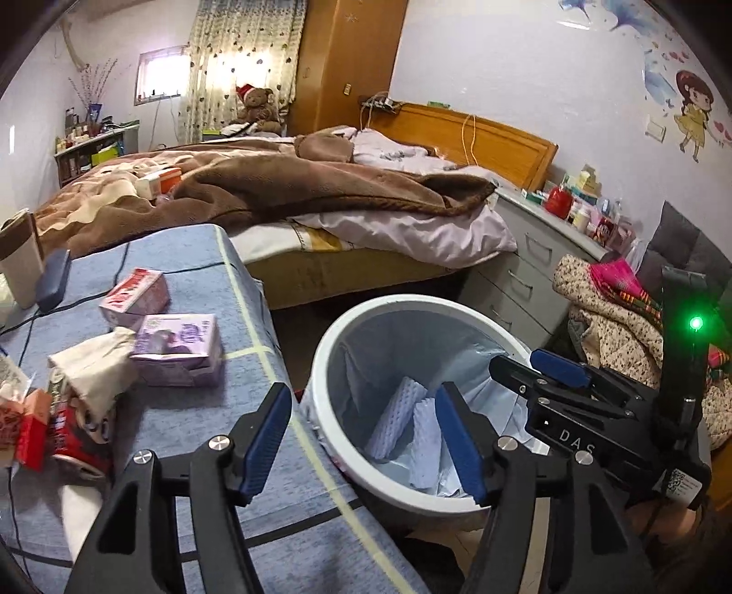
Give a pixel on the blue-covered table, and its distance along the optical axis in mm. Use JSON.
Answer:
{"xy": [284, 538], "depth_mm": 128}

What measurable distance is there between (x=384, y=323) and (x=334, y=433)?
0.518 ft

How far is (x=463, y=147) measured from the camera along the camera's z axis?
3.841 feet

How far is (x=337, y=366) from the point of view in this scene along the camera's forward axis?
0.272 metres

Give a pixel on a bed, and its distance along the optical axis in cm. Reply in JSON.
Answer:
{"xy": [320, 192], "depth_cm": 62.2}

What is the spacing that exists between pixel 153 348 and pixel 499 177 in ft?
3.867

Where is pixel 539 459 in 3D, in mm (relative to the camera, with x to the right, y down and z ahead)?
(56, 45, 67)

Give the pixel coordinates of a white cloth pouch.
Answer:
(95, 370)

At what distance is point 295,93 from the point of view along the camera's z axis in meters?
1.848

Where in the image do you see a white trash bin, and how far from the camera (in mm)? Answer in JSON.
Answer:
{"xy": [457, 505], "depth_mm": 153}

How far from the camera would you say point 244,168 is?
58.9 cm

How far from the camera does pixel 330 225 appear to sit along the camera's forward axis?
0.647 metres

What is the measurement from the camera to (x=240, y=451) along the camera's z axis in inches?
2.79

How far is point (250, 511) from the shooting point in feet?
0.449

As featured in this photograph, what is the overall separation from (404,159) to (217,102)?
1872 millimetres

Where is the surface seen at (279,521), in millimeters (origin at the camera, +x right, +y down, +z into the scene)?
(-52, 129, 137)

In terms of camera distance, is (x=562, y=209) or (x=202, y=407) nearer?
(x=202, y=407)

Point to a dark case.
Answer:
[52, 278]

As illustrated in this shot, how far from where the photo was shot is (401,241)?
2.291 feet

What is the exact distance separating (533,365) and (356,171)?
69.4 centimetres

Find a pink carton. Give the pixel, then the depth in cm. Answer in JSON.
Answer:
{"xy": [133, 292], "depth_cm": 21.2}

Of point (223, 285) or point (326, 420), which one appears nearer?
point (326, 420)
